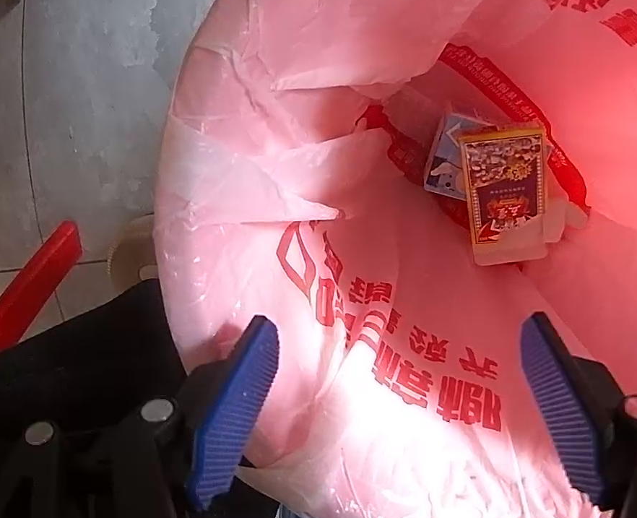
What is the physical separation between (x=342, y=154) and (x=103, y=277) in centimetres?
33.4

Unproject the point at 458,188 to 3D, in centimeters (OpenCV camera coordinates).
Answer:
(10.4, -5.2, 31.9)

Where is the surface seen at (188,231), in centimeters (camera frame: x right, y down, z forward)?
(-3.5, -0.7, 11.6)

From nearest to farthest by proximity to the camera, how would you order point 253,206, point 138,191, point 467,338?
point 253,206, point 467,338, point 138,191

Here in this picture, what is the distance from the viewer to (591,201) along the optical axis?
290 millimetres

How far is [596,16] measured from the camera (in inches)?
6.24

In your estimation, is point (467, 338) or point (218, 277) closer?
point (218, 277)

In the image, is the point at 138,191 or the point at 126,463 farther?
the point at 138,191

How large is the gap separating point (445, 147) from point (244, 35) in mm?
233

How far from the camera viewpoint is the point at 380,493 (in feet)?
0.481

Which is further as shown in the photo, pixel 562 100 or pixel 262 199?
pixel 562 100

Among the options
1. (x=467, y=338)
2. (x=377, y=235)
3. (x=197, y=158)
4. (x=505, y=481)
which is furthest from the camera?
(x=377, y=235)

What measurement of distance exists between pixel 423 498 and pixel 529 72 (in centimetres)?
26.6

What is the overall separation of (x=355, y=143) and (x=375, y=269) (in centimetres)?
7.6

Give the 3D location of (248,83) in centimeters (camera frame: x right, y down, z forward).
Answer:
(-2.1, -4.7, 11.4)

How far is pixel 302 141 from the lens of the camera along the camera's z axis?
168mm

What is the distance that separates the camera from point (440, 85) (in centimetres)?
31.4

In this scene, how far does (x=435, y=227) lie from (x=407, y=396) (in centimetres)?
16.7

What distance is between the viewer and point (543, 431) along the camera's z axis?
0.184 metres

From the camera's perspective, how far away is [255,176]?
0.137 m

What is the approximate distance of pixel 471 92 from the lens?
1.022ft

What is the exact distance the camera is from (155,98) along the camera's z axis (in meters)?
0.386

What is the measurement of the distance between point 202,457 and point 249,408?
2.9cm
